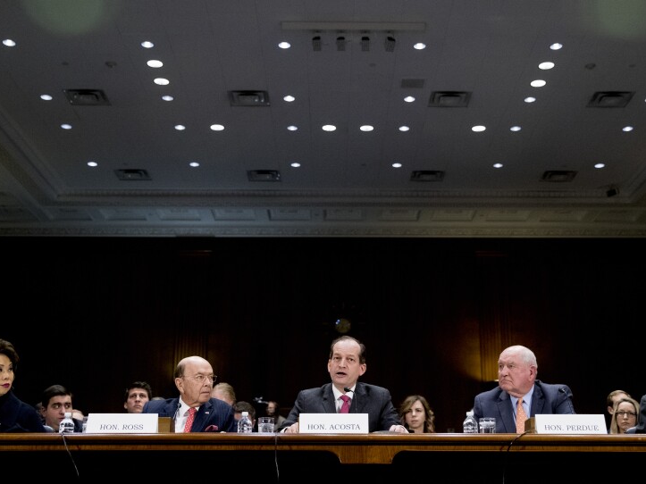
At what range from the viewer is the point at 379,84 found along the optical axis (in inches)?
343

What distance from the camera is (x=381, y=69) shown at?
838 cm

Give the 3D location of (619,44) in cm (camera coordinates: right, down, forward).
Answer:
(302, -201, 780)

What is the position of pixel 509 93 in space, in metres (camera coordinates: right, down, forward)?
(2.14, -1.71, 8.82)

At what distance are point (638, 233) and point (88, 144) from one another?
868cm

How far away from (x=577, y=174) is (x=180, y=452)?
9.14m

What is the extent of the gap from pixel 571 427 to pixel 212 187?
8.89 m

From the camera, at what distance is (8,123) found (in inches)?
381

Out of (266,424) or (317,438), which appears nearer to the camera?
(317,438)

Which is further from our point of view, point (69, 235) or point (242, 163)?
point (69, 235)

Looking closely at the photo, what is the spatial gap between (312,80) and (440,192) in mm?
3752

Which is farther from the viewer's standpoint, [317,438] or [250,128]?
[250,128]

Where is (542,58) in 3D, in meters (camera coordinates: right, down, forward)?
(2.32, -1.93, 8.10)

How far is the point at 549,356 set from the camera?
40.3 feet

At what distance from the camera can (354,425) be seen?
3.40m

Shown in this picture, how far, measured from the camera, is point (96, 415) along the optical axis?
363 centimetres

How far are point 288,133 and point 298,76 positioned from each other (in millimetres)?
1453

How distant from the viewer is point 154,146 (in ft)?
34.0

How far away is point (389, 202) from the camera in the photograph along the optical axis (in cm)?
1189

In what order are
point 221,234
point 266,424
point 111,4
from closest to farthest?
point 266,424
point 111,4
point 221,234

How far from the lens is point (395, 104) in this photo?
9160 mm

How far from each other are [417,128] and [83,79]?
401cm

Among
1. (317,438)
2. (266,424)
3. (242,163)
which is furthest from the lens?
(242,163)
